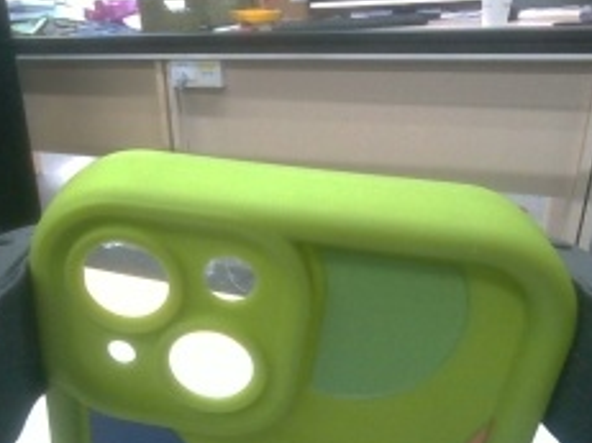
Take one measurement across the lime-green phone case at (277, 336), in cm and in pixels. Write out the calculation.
Physical span ~ 7.7 cm
Opposite edges: (42, 336), (570, 336)
Span in pixels = 570 - 42 = 528 px
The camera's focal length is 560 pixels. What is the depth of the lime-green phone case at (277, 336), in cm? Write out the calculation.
Depth = focal length * physical span / span in pixels = 560 * 7.7 / 528 = 8.2 cm
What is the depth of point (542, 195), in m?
1.485
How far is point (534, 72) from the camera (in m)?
1.356
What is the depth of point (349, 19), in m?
1.818
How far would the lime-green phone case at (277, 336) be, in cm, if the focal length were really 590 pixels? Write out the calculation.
Depth = focal length * physical span / span in pixels = 590 * 7.7 / 528 = 8.6 cm
